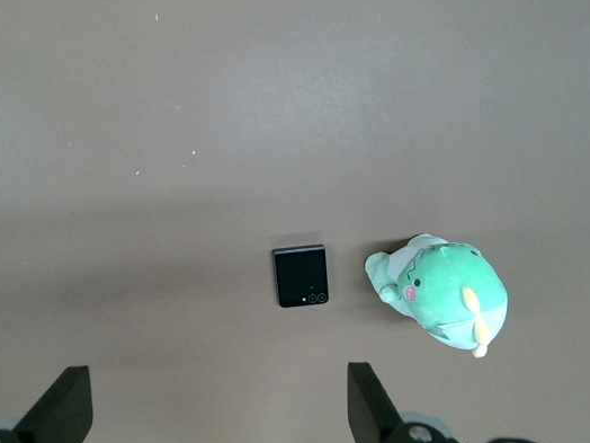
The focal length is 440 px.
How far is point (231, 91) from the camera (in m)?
0.577
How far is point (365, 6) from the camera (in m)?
0.560
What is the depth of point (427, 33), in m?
0.566
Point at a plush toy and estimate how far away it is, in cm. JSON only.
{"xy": [444, 292], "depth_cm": 44.0}
